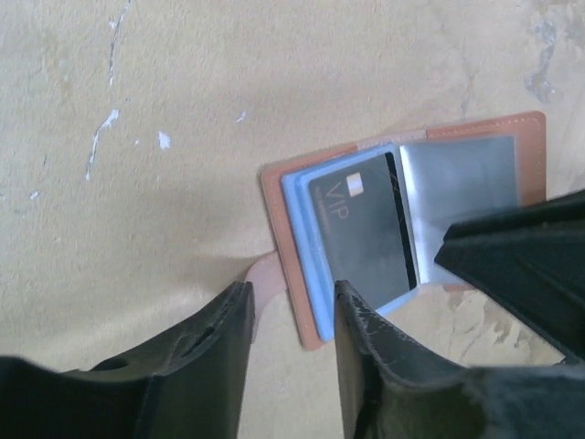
(1) Can you measure the spot at pixel (506, 182) to the spot at pixel (375, 59) in centimeters?
Solution: Measured point to point, the spot at pixel (506, 182) and the spot at pixel (375, 59) are 9.6 cm apart.
(2) Which one's further back, the spot at pixel (375, 59) or the spot at pixel (548, 361)?
Solution: Given the spot at pixel (375, 59) and the spot at pixel (548, 361), the farther one from the lens is the spot at pixel (548, 361).
(3) Give me the depth of the spot at pixel (532, 256). Report lengths in centimeters.
Solution: Seen from the camera, the spot at pixel (532, 256) lies at a depth of 16.5 cm.
(4) Now find how far the spot at pixel (116, 291) is from the spot at pixel (548, 361). Report lengths in centimeters.
Solution: The Euclidean distance from the spot at pixel (548, 361) to the spot at pixel (116, 291) measures 36.4 cm.
